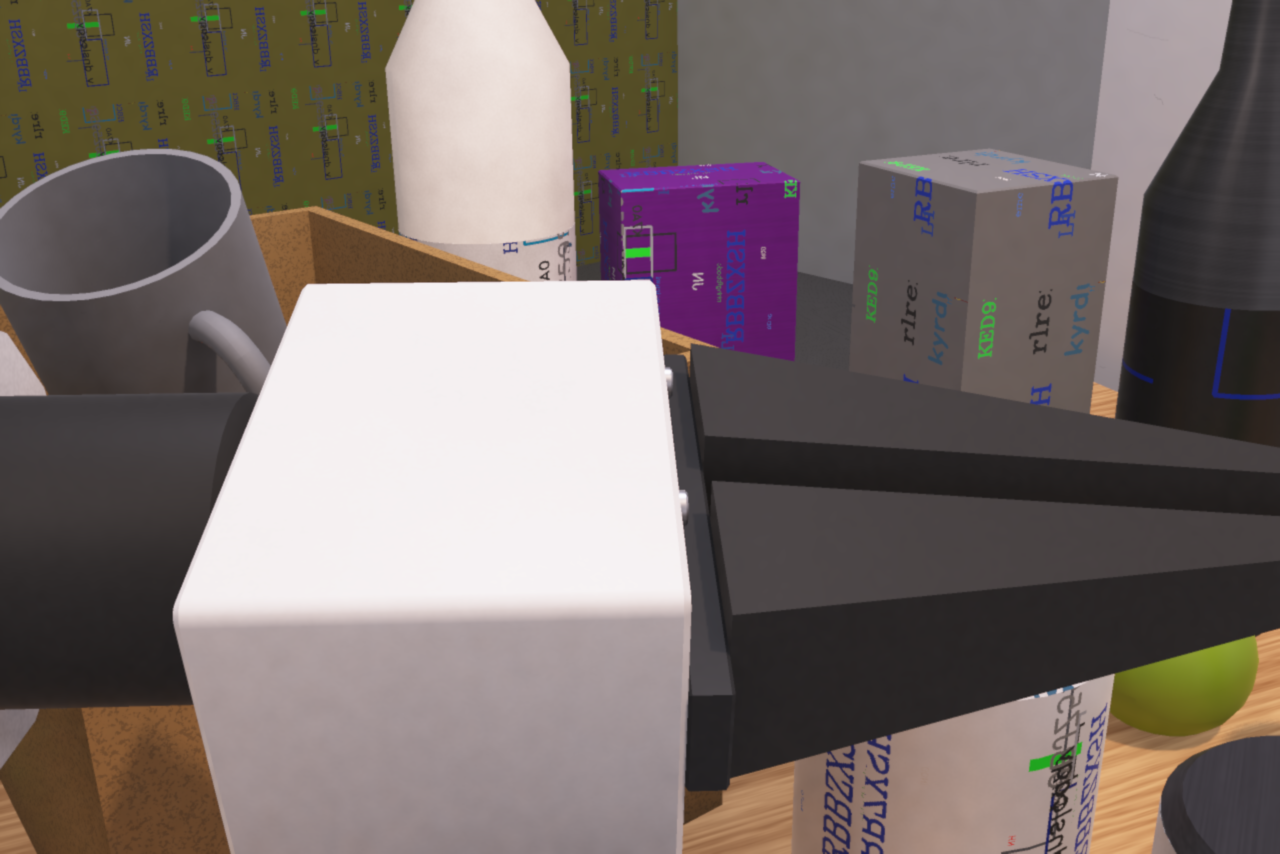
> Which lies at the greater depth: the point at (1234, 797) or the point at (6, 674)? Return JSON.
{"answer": "point at (1234, 797)"}
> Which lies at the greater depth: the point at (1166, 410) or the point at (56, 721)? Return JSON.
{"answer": "point at (1166, 410)"}
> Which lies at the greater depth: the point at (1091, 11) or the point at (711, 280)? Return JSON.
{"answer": "point at (1091, 11)"}
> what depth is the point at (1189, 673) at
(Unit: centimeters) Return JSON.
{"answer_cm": 46.0}
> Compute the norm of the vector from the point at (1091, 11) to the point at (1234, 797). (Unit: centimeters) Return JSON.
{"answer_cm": 316.6}
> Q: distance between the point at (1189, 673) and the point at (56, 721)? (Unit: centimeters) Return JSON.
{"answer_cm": 37.3}
